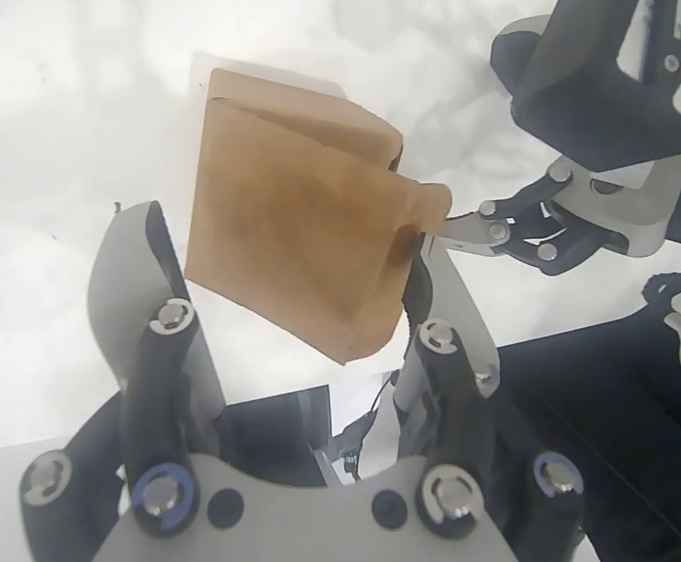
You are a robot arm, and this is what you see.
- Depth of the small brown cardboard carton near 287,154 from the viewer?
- 4.9 in
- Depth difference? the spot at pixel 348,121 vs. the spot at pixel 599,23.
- 3.0 in
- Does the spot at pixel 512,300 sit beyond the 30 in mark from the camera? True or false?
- false
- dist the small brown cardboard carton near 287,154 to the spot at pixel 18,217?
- 7.5 in
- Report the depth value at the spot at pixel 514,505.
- 2.9 in
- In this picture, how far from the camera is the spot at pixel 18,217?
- 8.1 in
